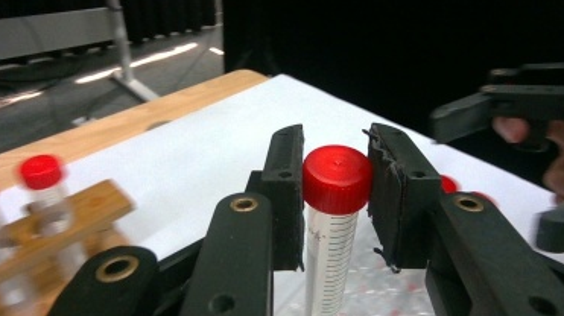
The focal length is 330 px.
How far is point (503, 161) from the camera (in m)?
0.894
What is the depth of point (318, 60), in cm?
135.0
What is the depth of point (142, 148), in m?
0.412
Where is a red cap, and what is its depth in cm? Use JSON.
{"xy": [40, 169], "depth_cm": 18.4}
